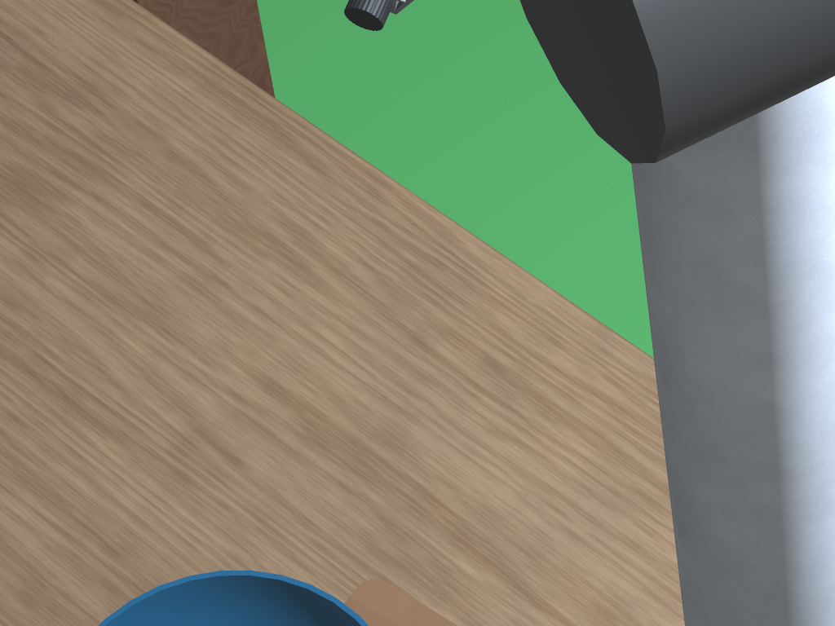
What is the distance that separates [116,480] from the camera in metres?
1.607

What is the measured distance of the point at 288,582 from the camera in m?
1.480

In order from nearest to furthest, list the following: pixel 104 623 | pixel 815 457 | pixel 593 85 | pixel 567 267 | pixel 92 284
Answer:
pixel 593 85 → pixel 815 457 → pixel 104 623 → pixel 92 284 → pixel 567 267

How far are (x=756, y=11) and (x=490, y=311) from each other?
82.8cm

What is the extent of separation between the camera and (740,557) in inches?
42.23

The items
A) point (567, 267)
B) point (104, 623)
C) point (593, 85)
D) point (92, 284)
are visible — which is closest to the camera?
point (593, 85)

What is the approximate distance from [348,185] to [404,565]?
26.1 cm

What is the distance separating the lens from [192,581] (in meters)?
1.485

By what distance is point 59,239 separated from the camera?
1700 mm

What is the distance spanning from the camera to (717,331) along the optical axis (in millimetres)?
971

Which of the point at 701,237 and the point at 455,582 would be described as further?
the point at 455,582

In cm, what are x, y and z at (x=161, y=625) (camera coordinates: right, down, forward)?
(-13.5, 16.6, 149.9)

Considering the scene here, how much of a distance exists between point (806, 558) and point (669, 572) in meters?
0.484

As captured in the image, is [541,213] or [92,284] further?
[541,213]

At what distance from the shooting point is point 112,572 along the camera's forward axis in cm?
157.5

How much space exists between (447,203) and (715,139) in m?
1.881

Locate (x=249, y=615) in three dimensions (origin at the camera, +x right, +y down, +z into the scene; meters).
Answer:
(-0.089, 0.161, 1.505)

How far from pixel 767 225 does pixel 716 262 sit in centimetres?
2.6

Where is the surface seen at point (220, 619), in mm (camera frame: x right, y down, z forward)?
(-105, 163, 1506)

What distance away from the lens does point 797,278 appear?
0.946 m

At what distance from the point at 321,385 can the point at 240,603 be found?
0.582 ft

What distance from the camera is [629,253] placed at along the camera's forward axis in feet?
8.945

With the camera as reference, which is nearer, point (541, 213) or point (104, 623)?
point (104, 623)
